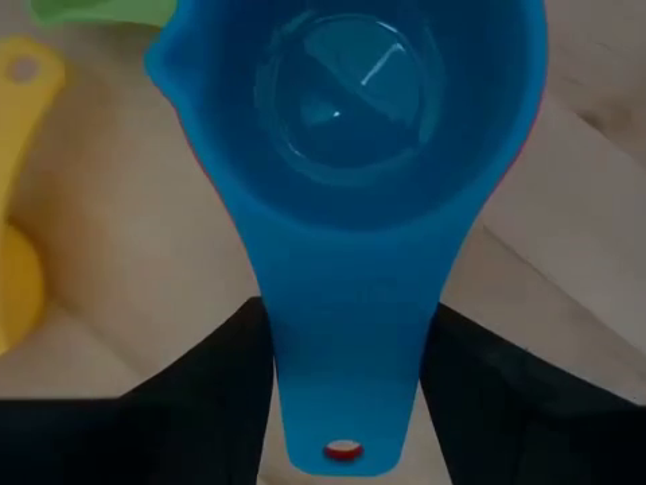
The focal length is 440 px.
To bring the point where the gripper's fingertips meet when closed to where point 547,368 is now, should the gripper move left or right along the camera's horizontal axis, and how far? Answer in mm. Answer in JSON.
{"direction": "right", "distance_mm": 28}

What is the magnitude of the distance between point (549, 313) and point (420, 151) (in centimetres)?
10.1

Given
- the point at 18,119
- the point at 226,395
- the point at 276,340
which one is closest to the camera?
the point at 226,395

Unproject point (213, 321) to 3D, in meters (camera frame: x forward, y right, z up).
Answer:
(0.173, -0.044, -0.031)

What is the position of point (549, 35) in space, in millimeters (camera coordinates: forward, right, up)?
(145, 75, 68)

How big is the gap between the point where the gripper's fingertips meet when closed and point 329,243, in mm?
38

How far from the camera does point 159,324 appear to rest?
0.176 meters

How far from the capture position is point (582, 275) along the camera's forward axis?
15.2 centimetres

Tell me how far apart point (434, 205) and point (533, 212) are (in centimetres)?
9.2

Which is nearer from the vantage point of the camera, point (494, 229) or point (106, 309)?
point (494, 229)

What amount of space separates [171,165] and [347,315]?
0.363ft

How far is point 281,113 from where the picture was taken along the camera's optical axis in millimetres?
86

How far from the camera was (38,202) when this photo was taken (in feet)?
0.577

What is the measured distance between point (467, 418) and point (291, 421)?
4.4cm

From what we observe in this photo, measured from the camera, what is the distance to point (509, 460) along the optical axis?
0.216 ft

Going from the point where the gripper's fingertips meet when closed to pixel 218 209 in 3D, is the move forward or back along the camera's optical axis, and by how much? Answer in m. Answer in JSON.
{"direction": "forward", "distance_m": 0.057}

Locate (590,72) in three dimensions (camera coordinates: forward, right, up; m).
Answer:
(0.143, 0.087, 0.056)

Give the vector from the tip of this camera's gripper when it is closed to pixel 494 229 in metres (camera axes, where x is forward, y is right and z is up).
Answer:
(0.044, 0.052, 0.025)

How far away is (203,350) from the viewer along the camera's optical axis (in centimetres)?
7.4

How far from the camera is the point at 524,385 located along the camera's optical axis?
0.065 m

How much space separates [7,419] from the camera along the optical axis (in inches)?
1.34

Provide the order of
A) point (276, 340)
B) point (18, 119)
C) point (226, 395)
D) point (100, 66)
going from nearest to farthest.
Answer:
1. point (226, 395)
2. point (276, 340)
3. point (18, 119)
4. point (100, 66)

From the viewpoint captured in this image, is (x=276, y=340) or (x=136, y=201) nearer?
(x=276, y=340)

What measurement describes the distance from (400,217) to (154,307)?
0.131 meters

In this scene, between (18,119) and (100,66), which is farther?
(100,66)

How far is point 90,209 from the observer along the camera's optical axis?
0.173 m

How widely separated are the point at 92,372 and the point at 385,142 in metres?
0.165
